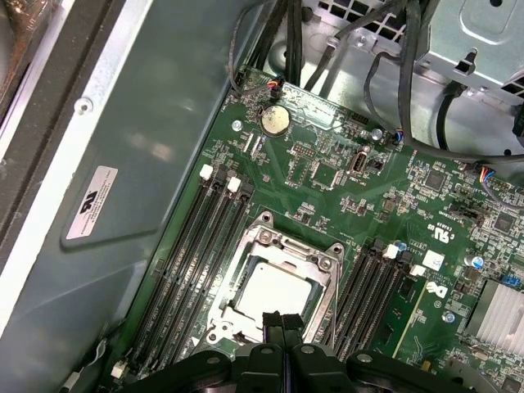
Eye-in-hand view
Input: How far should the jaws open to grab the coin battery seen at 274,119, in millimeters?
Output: 21 millimeters
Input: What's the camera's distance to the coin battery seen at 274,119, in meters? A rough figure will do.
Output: 0.23 meters
